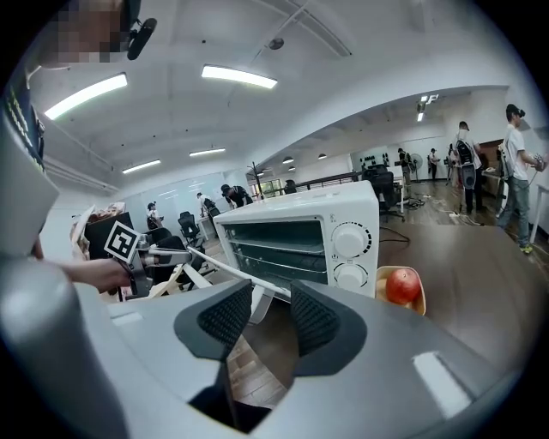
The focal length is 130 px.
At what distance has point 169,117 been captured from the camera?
2308 mm

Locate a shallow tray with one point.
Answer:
[418, 303]

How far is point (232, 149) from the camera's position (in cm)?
505.8

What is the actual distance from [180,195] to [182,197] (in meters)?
0.12

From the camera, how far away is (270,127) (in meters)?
3.59

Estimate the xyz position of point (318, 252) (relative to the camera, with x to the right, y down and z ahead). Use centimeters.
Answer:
(7.4, 6.0, 20.7)

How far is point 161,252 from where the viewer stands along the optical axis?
0.22 meters

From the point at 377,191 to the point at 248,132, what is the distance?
474.7 centimetres

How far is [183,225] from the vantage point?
3.58m

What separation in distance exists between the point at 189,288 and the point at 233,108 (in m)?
4.42

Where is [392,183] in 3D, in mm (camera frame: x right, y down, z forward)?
(1868, -539, 1596)

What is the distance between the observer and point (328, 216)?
0.17 metres

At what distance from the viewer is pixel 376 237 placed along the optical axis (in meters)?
0.14

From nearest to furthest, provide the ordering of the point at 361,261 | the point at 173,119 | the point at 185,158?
the point at 361,261
the point at 173,119
the point at 185,158

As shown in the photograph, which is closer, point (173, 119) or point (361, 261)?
point (361, 261)

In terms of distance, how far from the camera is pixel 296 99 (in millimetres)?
2558

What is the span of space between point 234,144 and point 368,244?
19.685 feet

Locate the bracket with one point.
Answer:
[260,300]

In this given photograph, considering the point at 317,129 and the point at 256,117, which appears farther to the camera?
the point at 256,117

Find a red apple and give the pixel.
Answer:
(401, 285)
